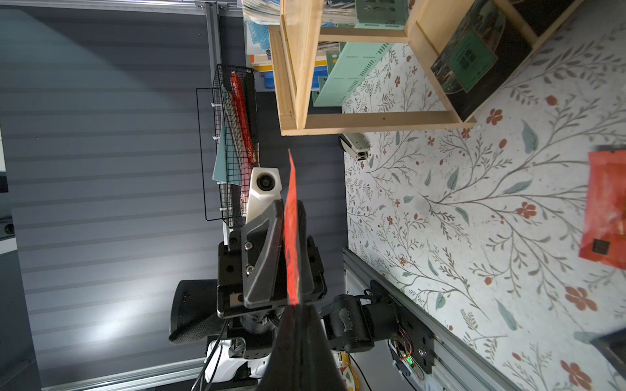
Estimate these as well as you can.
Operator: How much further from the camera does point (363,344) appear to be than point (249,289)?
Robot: 0.221 m.
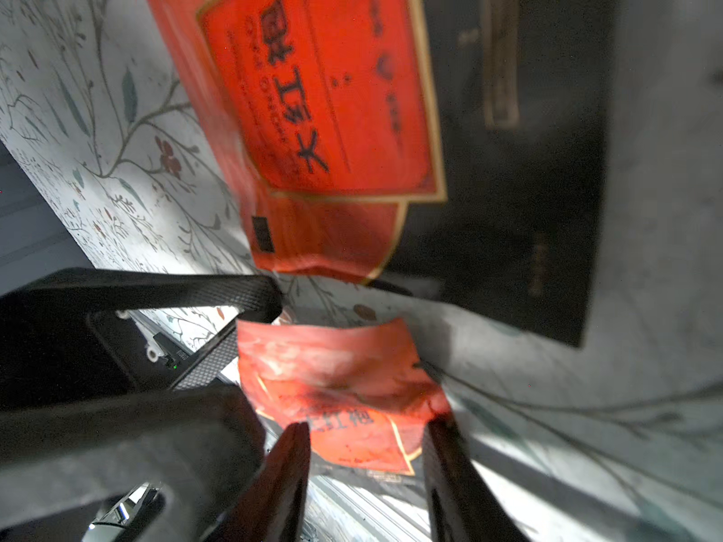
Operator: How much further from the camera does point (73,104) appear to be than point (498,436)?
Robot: 0.072 m.
